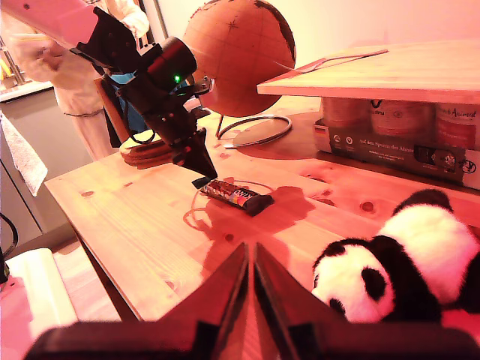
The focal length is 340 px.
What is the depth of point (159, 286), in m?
0.41
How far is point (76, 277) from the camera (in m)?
1.73
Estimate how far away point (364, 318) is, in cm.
27.0
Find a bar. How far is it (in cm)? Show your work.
Position in the image: (235, 196)
Edge pixels: (233, 206), (239, 186)
Size in pixels = √((239 - 233)² + (206 - 186)²) = 21 px
Actual size ≈ 3.4 cm
Distance from the camera = focal length · actual size / size in pixels = 340 · 3.4 / 21 = 55.0 cm
